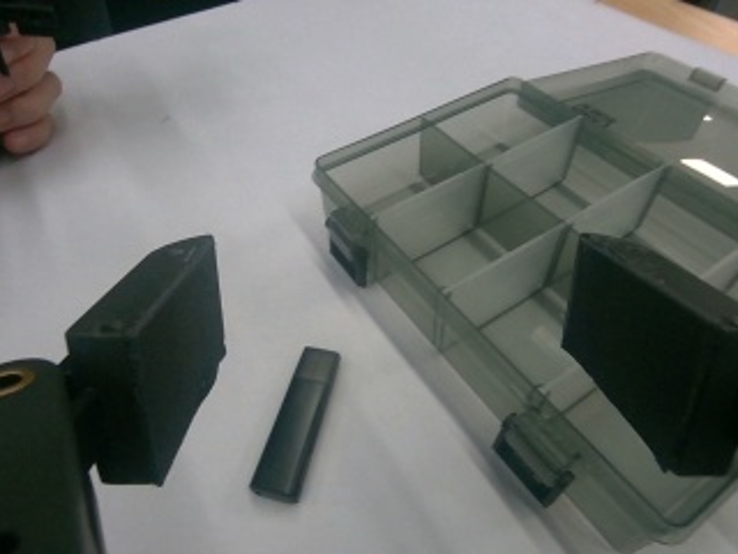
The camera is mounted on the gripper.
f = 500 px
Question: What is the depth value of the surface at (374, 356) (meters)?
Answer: 0.216 meters

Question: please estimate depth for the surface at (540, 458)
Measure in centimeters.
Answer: 15.9 centimeters

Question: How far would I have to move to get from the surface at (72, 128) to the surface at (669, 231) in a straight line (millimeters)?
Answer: 373 millimeters

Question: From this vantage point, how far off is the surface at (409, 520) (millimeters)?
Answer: 173 millimeters

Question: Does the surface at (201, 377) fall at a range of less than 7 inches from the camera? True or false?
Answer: true

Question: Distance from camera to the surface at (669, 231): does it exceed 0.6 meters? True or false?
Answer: false

